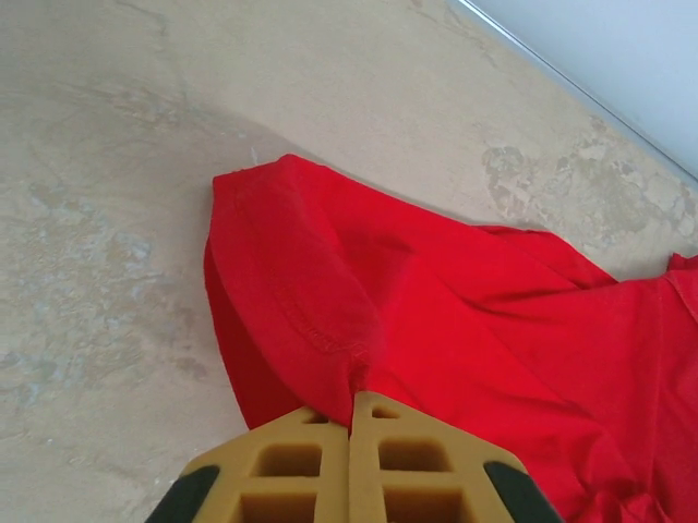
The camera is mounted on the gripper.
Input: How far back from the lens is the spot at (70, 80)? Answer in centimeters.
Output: That's 25.8 centimeters.
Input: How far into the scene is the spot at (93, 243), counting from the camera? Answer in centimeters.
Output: 24.5 centimeters.
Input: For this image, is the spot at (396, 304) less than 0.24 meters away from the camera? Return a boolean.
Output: false
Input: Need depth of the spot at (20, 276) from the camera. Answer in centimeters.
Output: About 22.7 centimeters.
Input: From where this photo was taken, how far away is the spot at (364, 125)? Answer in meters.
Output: It's 0.347 meters away.
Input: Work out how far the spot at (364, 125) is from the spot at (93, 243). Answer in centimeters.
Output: It comes to 21.6 centimeters.
